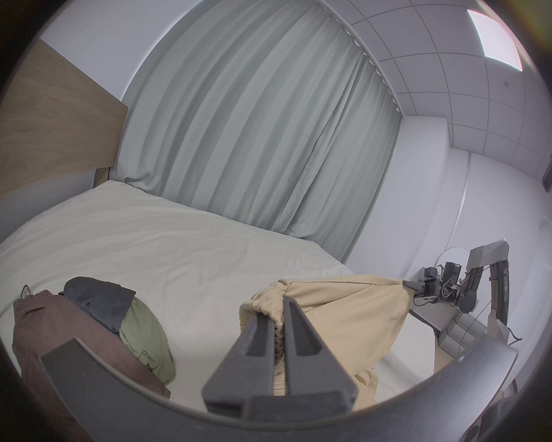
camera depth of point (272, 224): 140 centimetres.
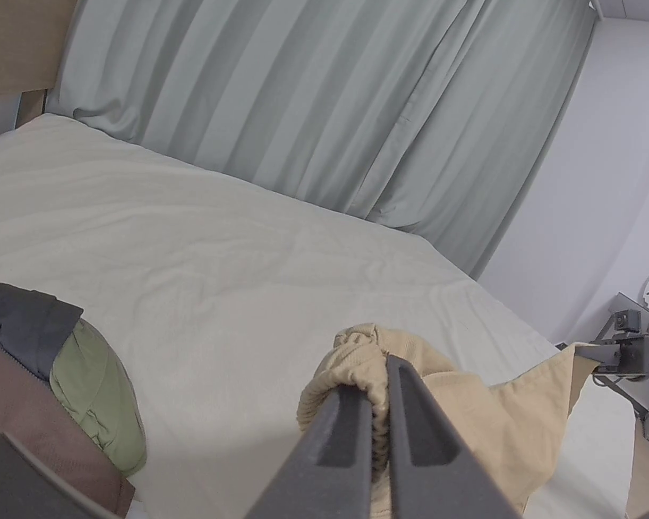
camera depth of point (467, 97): 120 centimetres.
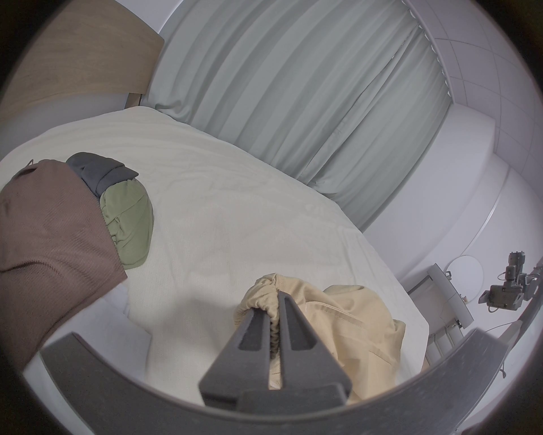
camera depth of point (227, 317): 17 centimetres.
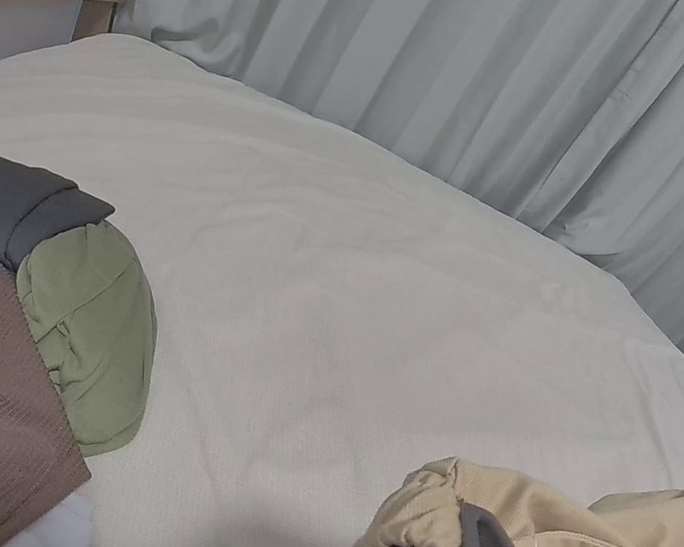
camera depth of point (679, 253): 121 centimetres.
